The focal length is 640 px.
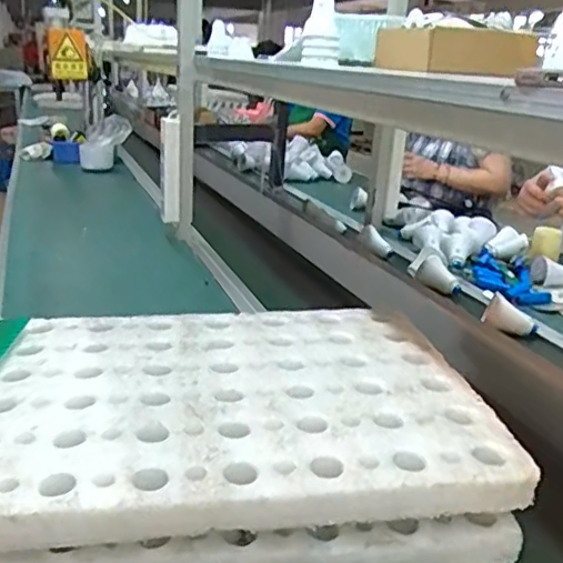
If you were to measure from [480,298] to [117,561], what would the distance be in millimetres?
970

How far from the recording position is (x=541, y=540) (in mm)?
892

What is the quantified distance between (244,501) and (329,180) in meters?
1.960

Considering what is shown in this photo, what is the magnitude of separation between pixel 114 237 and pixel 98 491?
1115 millimetres

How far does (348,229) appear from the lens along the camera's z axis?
163.8 cm

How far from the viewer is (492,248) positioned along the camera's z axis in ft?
4.797

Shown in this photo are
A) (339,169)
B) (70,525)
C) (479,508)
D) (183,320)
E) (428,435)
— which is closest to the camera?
(70,525)

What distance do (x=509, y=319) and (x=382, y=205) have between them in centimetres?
66.6

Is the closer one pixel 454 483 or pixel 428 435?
pixel 454 483

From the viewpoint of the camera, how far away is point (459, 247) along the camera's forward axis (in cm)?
142.9

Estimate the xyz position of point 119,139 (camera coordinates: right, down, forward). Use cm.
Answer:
(-61.2, -53.6, 241.3)

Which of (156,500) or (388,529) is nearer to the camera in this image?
(156,500)

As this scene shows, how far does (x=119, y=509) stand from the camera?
18.20 inches

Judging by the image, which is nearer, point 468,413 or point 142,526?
point 142,526

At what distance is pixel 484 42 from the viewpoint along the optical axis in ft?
3.555

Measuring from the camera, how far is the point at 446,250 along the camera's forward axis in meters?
1.404

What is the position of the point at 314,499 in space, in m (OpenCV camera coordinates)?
(0.026, 0.167, 0.488)

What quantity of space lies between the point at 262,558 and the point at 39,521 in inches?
6.78

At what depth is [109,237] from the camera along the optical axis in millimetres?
1521

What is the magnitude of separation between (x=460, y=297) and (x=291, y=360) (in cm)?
64.8

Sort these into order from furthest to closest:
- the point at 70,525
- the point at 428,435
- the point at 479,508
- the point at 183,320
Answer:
the point at 183,320, the point at 428,435, the point at 479,508, the point at 70,525

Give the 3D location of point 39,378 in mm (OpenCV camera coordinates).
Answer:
(-246, 98, 649)

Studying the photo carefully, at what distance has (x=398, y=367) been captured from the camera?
69.3cm
